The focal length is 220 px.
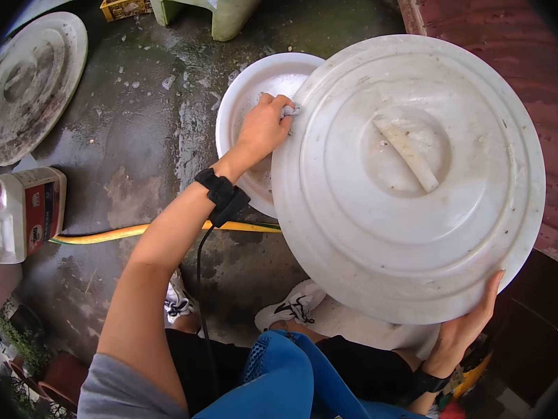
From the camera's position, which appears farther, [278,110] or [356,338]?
[356,338]

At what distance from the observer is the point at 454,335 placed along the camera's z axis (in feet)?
0.570

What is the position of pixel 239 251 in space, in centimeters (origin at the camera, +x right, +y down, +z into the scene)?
(-10.2, 10.9, 54.4)

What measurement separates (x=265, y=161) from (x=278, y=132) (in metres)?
0.141

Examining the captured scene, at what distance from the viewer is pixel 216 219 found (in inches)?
12.61

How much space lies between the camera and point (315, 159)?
355mm

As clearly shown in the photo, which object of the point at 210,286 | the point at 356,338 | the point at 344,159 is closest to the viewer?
the point at 344,159

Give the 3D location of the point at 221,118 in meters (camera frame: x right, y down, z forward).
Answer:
(-0.100, -0.160, 0.341)

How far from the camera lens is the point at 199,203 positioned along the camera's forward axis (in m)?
0.262

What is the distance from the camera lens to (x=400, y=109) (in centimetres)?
26.6

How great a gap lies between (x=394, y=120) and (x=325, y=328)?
74.3 centimetres

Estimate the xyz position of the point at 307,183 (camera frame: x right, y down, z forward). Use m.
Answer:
(0.049, -0.044, 0.362)

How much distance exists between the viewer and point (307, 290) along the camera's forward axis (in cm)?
58.0

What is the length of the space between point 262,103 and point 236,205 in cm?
17.4

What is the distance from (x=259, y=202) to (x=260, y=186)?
2.62 inches

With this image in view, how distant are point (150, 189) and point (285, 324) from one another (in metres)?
0.482

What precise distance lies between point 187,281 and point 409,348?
5.487ft

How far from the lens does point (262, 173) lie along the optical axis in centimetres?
45.4

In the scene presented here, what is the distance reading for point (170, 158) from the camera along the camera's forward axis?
43.5cm

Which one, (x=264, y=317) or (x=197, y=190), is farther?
(x=264, y=317)

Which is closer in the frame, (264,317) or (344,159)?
(344,159)

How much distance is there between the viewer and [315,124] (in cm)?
35.7

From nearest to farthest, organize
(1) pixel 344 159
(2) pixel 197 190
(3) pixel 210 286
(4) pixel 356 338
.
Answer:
1. (2) pixel 197 190
2. (1) pixel 344 159
3. (3) pixel 210 286
4. (4) pixel 356 338
